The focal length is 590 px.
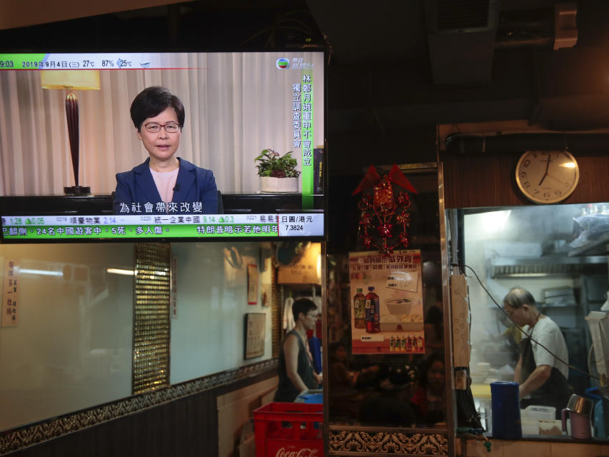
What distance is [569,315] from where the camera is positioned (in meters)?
6.33

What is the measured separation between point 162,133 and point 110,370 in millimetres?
2229

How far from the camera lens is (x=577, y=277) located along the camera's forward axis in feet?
20.7

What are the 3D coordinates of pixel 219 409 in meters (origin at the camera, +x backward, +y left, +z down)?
(-6.18, 0.89, 1.91)

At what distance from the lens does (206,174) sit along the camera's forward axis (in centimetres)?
314

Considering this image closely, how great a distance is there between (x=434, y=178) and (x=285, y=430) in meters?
2.41

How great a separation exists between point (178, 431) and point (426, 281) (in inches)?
115

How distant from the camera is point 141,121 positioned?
10.4 feet

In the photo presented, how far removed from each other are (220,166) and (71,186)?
2.62 feet

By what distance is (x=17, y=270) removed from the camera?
3.74 meters

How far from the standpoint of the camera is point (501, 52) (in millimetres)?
3647

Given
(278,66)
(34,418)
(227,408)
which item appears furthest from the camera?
(227,408)

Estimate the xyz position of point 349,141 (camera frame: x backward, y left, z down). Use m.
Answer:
(-4.07, -0.31, -0.61)

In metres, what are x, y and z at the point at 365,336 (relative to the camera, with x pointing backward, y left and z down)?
(-3.83, -0.40, 0.71)

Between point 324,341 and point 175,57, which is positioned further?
point 324,341

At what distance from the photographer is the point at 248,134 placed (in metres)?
3.15

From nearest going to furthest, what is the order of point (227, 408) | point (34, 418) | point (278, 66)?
point (278, 66) < point (34, 418) < point (227, 408)

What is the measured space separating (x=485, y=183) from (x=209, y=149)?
2.00 m

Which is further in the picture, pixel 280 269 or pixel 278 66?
pixel 280 269

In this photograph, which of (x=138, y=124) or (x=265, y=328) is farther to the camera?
(x=265, y=328)

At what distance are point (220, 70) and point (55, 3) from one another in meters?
0.83

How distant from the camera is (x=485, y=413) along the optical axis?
4.59 m

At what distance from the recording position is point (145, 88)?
314 cm
